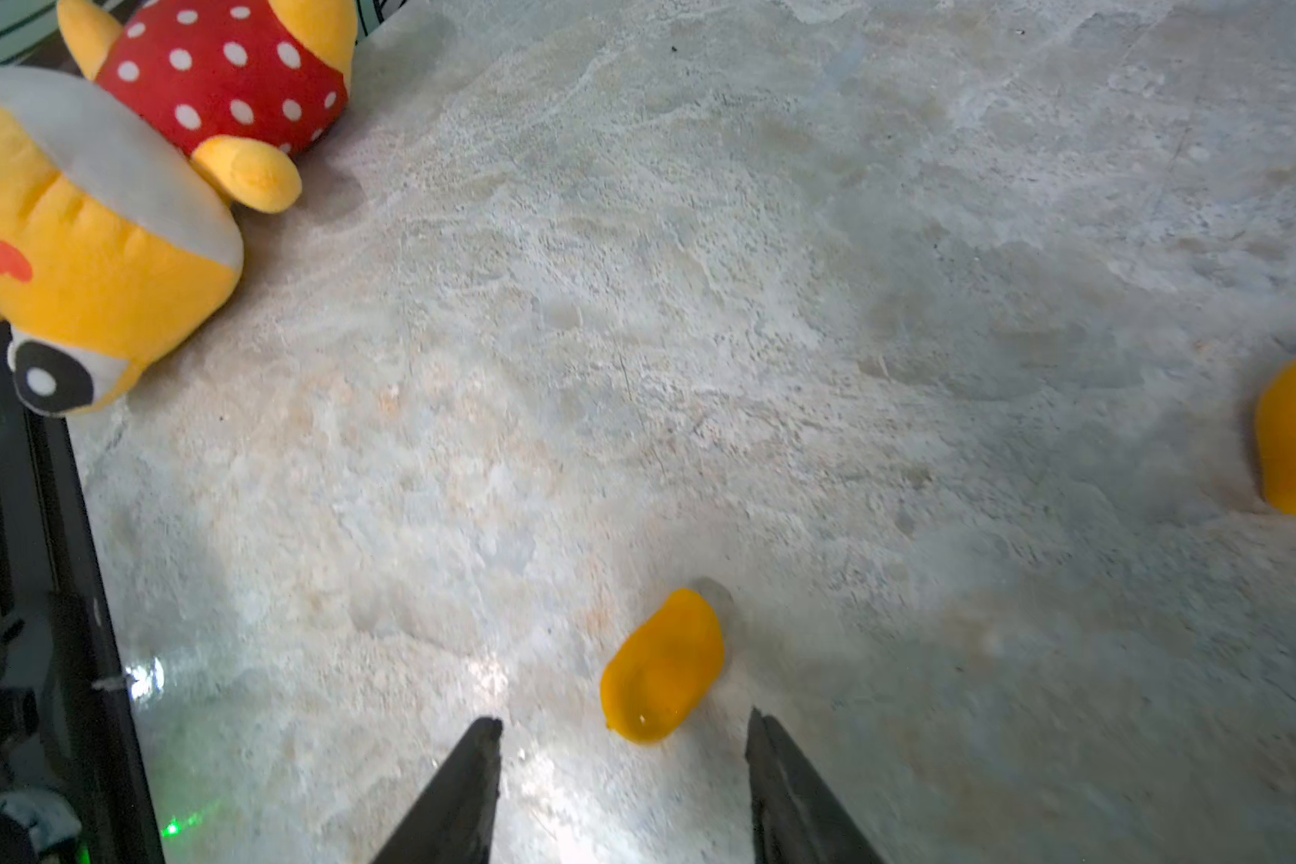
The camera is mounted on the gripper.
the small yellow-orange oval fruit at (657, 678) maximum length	0.039 m
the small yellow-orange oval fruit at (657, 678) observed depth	0.133 m
